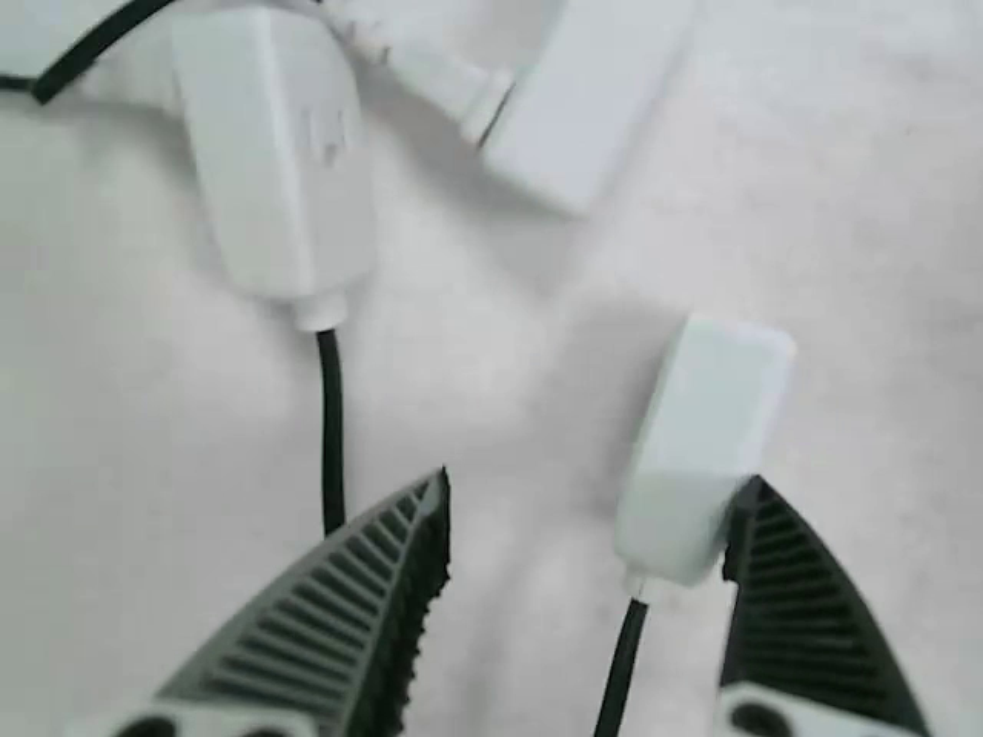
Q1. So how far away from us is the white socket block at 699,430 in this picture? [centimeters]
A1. 12.6

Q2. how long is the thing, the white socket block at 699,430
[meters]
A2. 0.057

